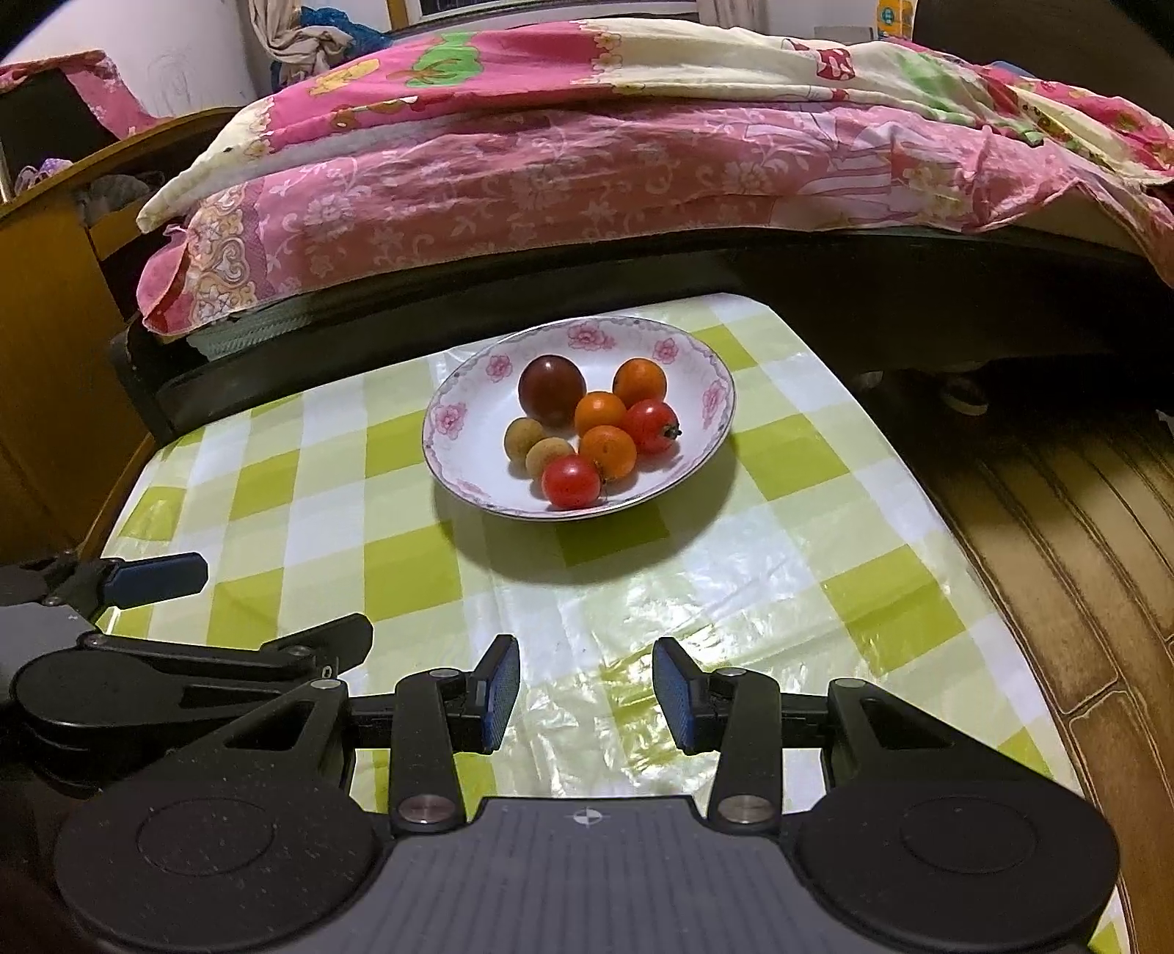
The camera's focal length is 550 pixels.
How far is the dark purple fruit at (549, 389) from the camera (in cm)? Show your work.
Physical size ≈ 3.7 cm
Edge pixels: (522, 374), (576, 404)
Apparent size = √((576 − 522)² + (404 − 374)²) = 62 px
Depth = focal length × physical size ÷ apparent size = 550 × 3.7 ÷ 62 = 32.8 cm
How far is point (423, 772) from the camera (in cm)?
6.4
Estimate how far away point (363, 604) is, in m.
0.270
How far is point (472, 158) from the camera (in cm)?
33.2
